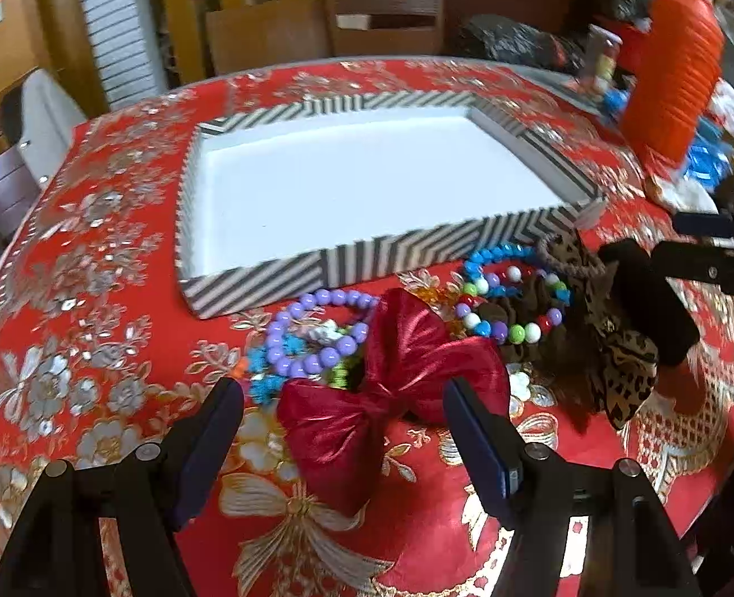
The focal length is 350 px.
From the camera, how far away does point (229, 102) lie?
0.423m

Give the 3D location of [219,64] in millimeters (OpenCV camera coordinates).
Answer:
(-440, -718, 810)

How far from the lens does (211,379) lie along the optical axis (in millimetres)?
171

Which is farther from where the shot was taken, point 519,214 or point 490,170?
point 490,170

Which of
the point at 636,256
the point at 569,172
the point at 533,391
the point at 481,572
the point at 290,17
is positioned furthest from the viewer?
the point at 290,17

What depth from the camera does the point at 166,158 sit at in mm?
324

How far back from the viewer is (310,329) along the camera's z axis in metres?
0.177

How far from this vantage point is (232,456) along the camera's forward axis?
0.482 ft

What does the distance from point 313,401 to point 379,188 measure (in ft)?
0.638

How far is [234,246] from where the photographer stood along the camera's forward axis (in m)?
0.230

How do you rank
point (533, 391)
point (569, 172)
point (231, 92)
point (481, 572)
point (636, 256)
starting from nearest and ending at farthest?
point (481, 572), point (533, 391), point (636, 256), point (569, 172), point (231, 92)

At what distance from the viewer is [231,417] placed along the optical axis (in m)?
0.095

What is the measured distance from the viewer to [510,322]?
0.564ft

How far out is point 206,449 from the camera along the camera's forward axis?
0.077m

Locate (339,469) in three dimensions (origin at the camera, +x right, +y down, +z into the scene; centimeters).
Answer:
(-1.1, 7.2, 13.2)

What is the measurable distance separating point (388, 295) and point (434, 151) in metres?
0.222

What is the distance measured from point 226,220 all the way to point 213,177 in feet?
0.240

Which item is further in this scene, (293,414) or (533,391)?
(533,391)

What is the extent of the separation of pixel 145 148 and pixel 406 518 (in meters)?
0.470

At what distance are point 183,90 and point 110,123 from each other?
0.466ft

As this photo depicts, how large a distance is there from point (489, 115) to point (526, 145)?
0.232ft

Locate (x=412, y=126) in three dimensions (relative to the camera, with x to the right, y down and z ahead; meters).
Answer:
(0.054, -0.193, 0.352)

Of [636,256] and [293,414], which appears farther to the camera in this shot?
[636,256]
